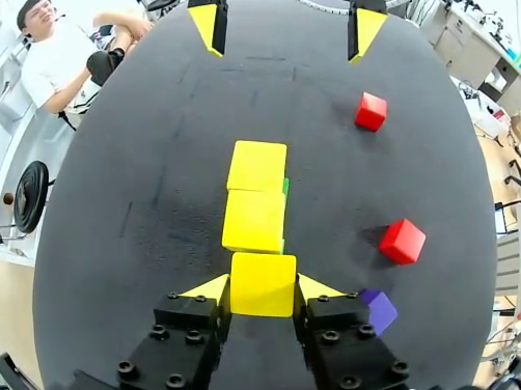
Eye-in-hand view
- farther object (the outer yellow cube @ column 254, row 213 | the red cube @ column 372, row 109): The red cube.
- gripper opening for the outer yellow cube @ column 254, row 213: 3.0 cm.
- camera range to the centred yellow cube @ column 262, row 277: 10.0 cm.
